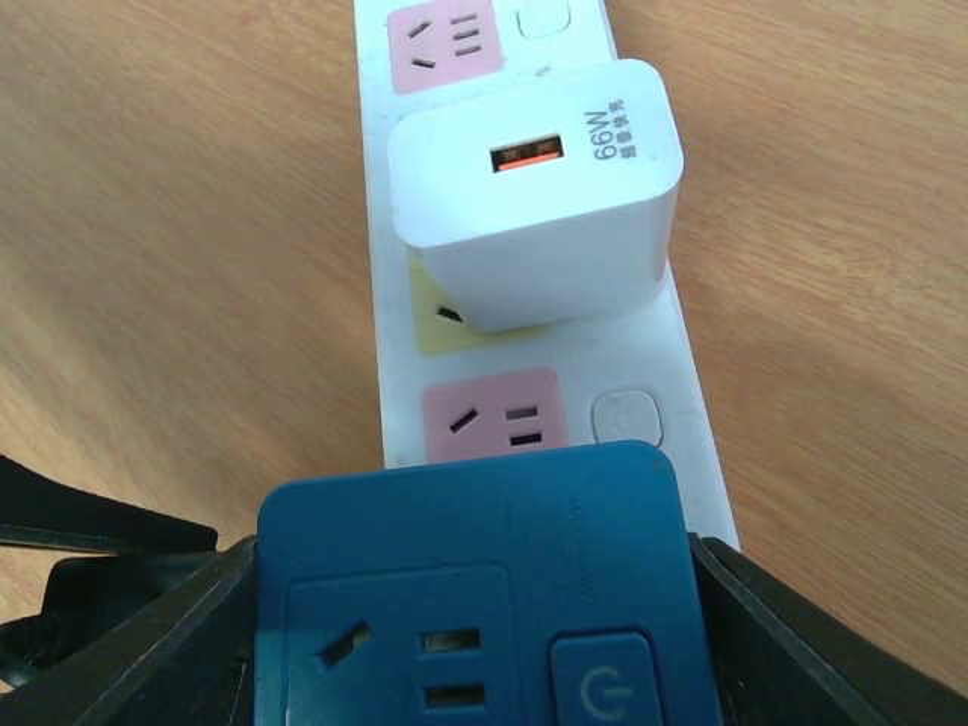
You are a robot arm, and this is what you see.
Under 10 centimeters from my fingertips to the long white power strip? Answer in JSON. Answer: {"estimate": true}
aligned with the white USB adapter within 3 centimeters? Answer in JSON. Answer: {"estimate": false}
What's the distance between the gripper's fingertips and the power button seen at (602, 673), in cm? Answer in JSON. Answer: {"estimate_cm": 2.9}
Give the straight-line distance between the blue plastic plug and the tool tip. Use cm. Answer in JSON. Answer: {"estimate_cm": 2.1}
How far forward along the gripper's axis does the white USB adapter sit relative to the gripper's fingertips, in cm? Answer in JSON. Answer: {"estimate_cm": 3.0}
